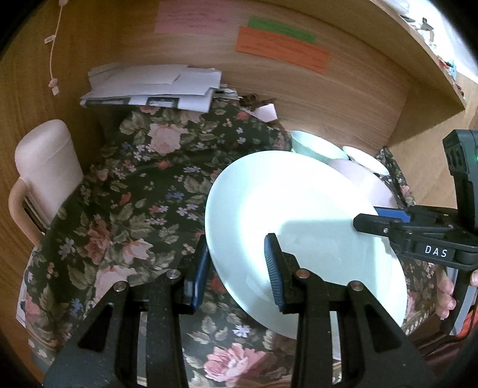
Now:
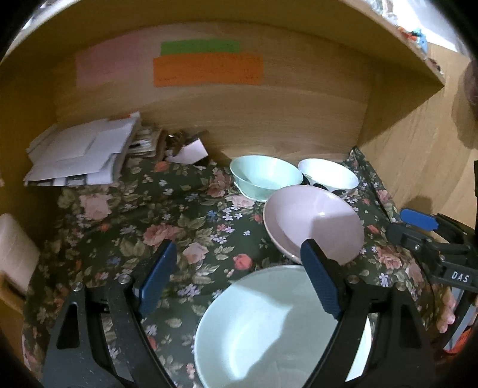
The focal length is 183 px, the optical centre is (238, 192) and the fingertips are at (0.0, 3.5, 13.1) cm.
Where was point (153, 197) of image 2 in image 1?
[226, 142]
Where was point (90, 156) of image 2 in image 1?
[181, 85]
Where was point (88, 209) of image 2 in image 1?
[155, 140]
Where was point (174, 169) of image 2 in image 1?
[251, 121]
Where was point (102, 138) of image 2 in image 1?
[190, 76]
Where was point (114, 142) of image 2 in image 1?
[207, 81]
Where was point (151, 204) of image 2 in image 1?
[218, 150]
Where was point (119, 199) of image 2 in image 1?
[194, 135]
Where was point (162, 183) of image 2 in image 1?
[239, 131]
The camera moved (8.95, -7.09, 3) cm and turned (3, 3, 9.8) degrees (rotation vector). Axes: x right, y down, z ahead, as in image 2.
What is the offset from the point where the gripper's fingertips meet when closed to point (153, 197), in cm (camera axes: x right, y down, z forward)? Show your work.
In image 1: (226, 142)
Lens distortion: too large to triangulate
Depth by eye ~ 27.5 cm
Right of the camera ~ -13.8 cm
Down from the camera ~ 0.8 cm
Offset = (right, down, depth) - fingertips = (-13.8, 0.8, 27.5) - (0.0, 3.5, 13.1) = (-13.8, -2.7, 14.4) cm
Between the fingers? no
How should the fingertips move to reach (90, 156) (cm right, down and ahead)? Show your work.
In image 1: (181, 85)
Lens distortion: too large to triangulate
Depth by eye ~ 18.5 cm
Right of the camera ~ -20.2 cm
Down from the camera ~ -4.9 cm
Offset = (right, down, depth) - fingertips = (-20.2, -4.9, 18.5) - (0.0, 3.5, 13.1) = (-20.2, -8.4, 5.4) cm
Between the fingers? no
